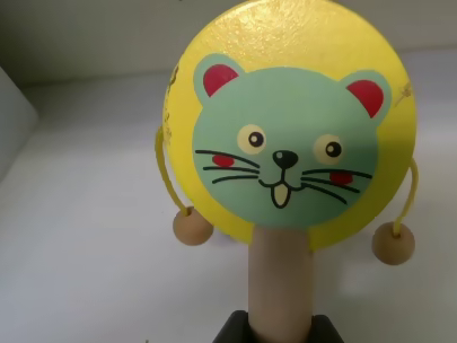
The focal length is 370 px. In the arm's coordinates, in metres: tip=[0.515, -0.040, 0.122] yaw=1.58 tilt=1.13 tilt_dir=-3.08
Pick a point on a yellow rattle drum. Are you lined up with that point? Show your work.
Yellow rattle drum: at (287, 142)
Spot straight below the gripper: (283, 320)
Error right in the picture ≈ 0.006 m
Error up in the picture ≈ 0.019 m
Picture right, in the arm's axes = (cos(yaw), sin(yaw)) = (cos(1.58), sin(1.58)) = (-0.009, 1.000)
Picture up, in the arm's axes = (-sin(yaw), cos(yaw)) = (-1.000, -0.009)
Move = error right × picture right + error up × picture up = 0.006 × (-0.009, 1.000) + 0.019 × (-1.000, -0.009) = (-0.019, 0.006) m
Target = tip + move = (0.515, -0.040) + (-0.019, 0.006) = (0.496, -0.034) m
Distance to move = √((-0.019)² + 0.006²) = 0.01992 m
Lined up (within 0.02 m)? 0.01992 < 0.02, so yes
